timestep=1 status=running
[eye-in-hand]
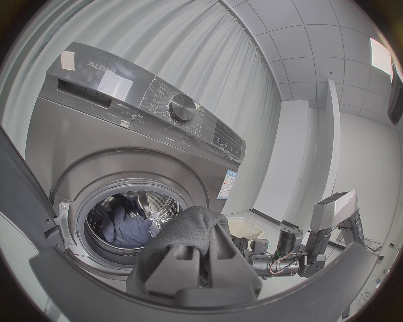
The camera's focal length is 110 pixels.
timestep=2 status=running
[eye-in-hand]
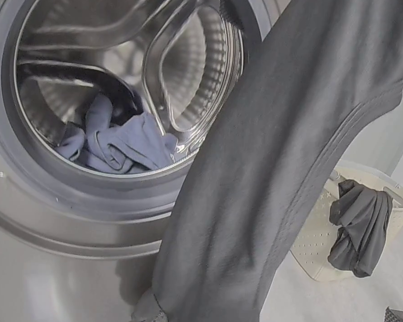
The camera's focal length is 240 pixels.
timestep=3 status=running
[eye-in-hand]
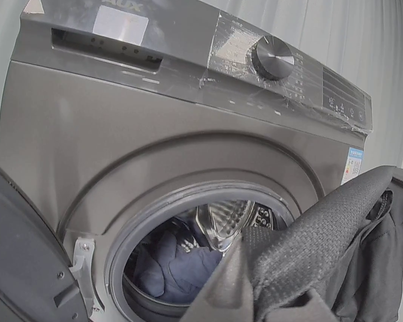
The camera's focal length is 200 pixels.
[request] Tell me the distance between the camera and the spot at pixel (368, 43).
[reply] 3.1 ft
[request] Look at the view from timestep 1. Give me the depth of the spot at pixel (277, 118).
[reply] 7.2 ft
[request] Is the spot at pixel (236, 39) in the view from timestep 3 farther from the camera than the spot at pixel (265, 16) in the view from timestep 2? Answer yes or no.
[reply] No
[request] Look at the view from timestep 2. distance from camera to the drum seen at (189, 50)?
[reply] 1.7 ft
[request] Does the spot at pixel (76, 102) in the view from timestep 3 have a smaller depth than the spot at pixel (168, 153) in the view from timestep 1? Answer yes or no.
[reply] Yes
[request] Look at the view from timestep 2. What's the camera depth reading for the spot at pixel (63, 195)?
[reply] 0.9 ft
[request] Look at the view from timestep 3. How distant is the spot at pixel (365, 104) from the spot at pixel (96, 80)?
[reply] 1.5 ft
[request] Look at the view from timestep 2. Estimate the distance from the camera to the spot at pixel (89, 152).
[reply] 1.3 ft
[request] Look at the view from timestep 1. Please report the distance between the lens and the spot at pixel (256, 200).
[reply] 7.2 ft
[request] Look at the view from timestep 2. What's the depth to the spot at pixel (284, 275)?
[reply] 2.1 ft
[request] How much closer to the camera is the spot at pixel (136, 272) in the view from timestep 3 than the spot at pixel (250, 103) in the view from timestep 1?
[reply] 2.7 ft
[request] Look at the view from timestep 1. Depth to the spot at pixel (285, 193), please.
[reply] 6.1 ft
